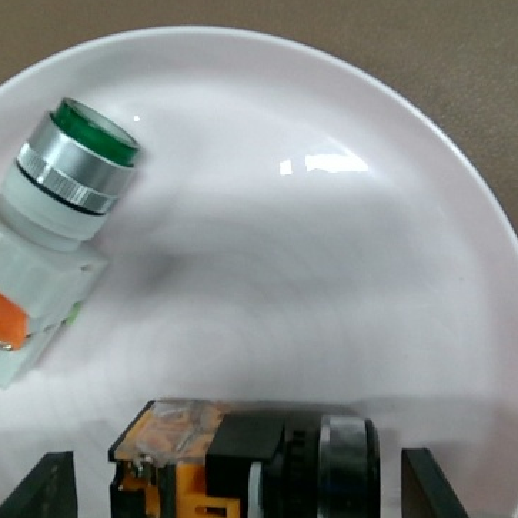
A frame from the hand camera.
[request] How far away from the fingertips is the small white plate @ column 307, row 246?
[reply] 6.7 cm.
